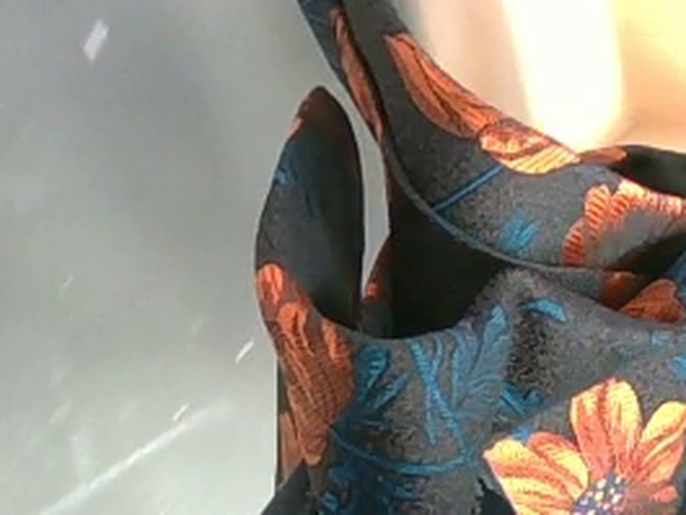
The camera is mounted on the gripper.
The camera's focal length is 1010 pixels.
Is it the case that pixel x=205, y=459 is closer to the camera than pixel x=394, y=511?
Answer: No
Give me the depth of pixel x=37, y=392. (Unit: m)
Answer: I'd say 0.291m.
What is the distance between the camera and pixel x=314, y=451, in m?
Answer: Close to 0.111m.
Where along the depth axis is pixel x=229, y=412, counting from the camera, in m?
Answer: 0.333m.
Work out how far pixel x=314, y=451 is from pixel x=37, y=392. (Unit: m)
Answer: 0.199m
Pixel x=262, y=73 — depth, in m?
Answer: Depth: 0.331m.
